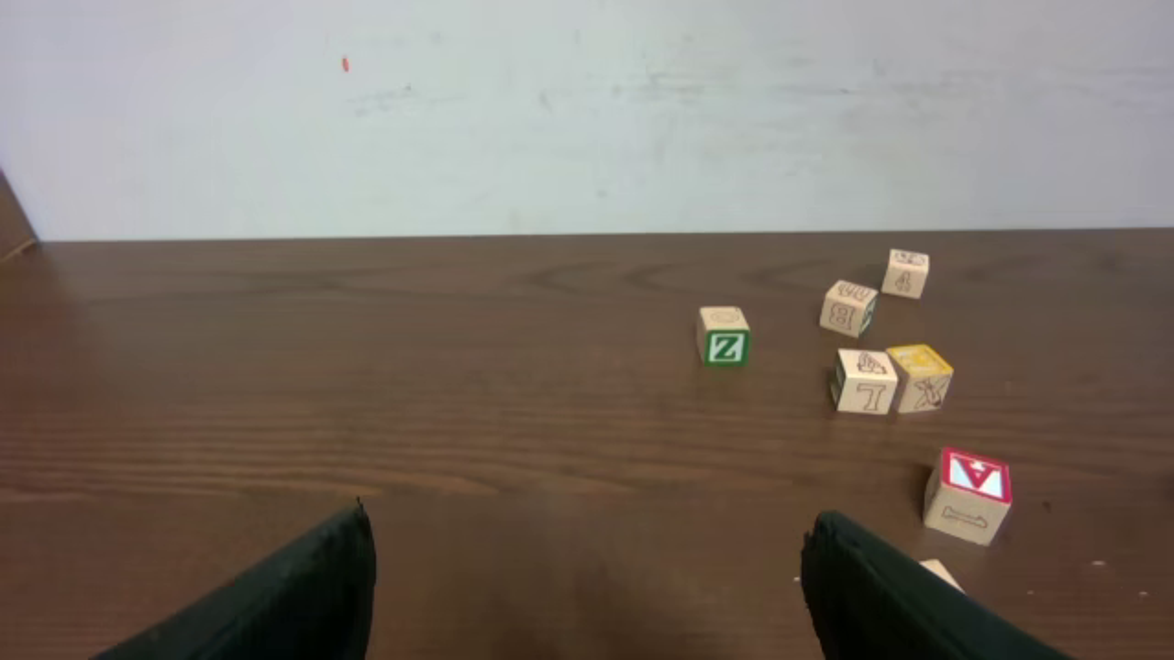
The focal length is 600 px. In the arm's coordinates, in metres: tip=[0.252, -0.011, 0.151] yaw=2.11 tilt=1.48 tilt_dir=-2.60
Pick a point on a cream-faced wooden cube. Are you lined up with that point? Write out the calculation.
Cream-faced wooden cube: at (967, 488)
Going straight down, the gripper lands: below the image
Offset right in the image ≈ 0.179 m
Offset up in the image ≈ 0.137 m
Image right, in the arm's axes = (cos(yaw), sin(yaw)) = (cos(2.11), sin(2.11)) = (-0.513, 0.858)
Image up, in the arm's axes = (-sin(yaw), cos(yaw)) = (-0.858, -0.513)
Move = offset right × image right + offset up × image up = 0.179 × (-0.513, 0.858) + 0.137 × (-0.858, -0.513) = (-0.209, 0.083) m
Goal = tip + move = (0.252, -0.011) + (-0.209, 0.083) = (0.043, 0.072) m
Distance to move = √((-0.209)² + 0.083²) = 0.225 m
Lined up (within 0.02 m)? 0.225 ≥ 0.02, so no
